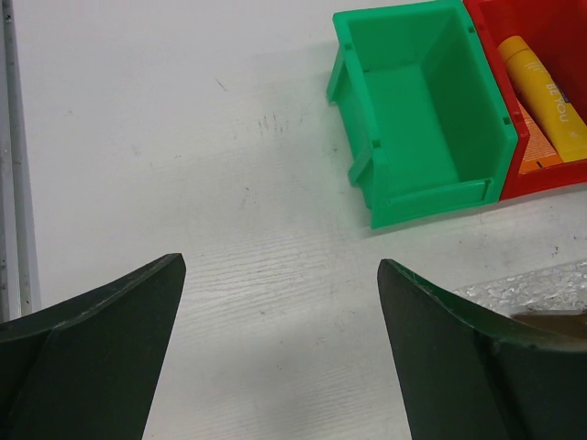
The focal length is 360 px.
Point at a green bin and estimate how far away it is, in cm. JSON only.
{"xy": [431, 132], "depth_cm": 36.5}
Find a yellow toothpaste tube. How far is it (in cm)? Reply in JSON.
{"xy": [547, 103], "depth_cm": 33.8}
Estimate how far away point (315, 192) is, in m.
0.345
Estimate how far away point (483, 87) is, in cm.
29.6
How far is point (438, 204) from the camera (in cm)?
31.5
